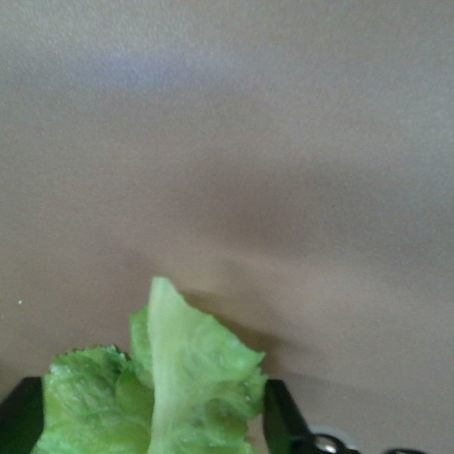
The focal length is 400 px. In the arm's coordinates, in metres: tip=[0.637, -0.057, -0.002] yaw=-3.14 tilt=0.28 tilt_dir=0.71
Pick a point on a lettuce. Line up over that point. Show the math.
Lettuce: at (154, 418)
Going straight down, the gripper lands at: (157, 390)
Gap right in the picture ≈ 0.008 m
Gap up in the picture ≈ 0.014 m (measured parallel to the ground, though from here the point appears below the landing spot)
Picture right, in the arm's axes = (cos(yaw), sin(yaw)) = (cos(-3.14), sin(-3.14)) = (-1.000, -0.002)
Picture up, in the arm's axes = (-sin(yaw), cos(yaw)) = (0.002, -1.000)
Move = gap right × picture right + gap up × picture up = 0.008 × (-1.000, -0.002) + 0.014 × (0.002, -1.000) = (-0.008, -0.014) m
Goal = tip + move = (0.637, -0.057) + (-0.008, -0.014) = (0.629, -0.071) m
Distance to move = √((-0.008)² + (-0.014)²) = 0.016 m
Lined up before moving (within 0.02 m)? 0.016 < 0.02, so yes
